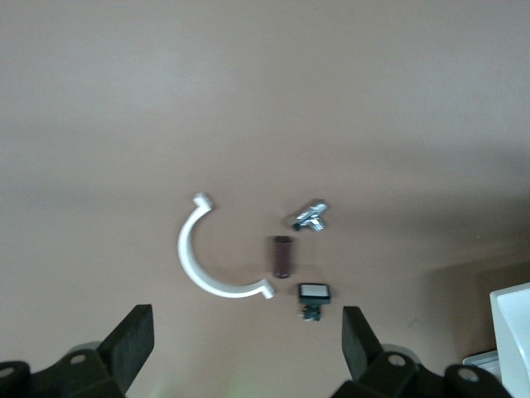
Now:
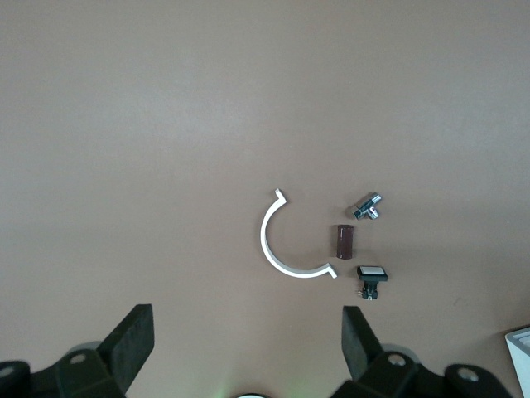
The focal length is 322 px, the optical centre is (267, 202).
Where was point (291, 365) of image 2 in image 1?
[226, 385]
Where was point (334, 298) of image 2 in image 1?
[271, 319]
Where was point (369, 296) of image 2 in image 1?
[312, 317]
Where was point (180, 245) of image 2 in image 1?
[90, 255]
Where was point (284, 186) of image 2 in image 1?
[210, 189]
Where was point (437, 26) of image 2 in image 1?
out of view
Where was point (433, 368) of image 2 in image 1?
on the gripper
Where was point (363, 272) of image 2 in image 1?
[303, 293]
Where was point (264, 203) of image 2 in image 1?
[186, 208]
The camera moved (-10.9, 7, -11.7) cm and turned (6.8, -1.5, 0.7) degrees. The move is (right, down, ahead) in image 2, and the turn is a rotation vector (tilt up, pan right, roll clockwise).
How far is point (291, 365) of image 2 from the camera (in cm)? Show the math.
Same point in image 1: (226, 385)
Lens distortion: small
Corrected for the turn = (226, 385) rotated by (-6.8, 1.5, -0.7) degrees = (234, 439)
Disparity in y = 439 − 365 = 74 px
Pixels from centre = 439 − 202 = 237 px
Depth = (focal length × move down − pixels from centre × move ahead) / disparity = (322 × 7 − 237 × (-11.7)) / 74 = (2254 − (-2772.9)) / 74 = 5026.9 / 74 = 67.9 cm
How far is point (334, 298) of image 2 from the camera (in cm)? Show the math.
Same point in image 1: (271, 319)
Lens distortion: small
Corrected for the turn = (271, 319) rotated by (-6.8, 1.5, -0.7) degrees = (282, 364)
Disparity in y = 364 − 298 = 66 px
Pixels from centre = 364 − 202 = 162 px
Depth = (focal length × move down − pixels from centre × move ahead) / disparity = (322 × 7 − 162 × (-11.7)) / 66 = (2254 − (-1895.4)) / 66 = 4149.4 / 66 = 62.9 cm
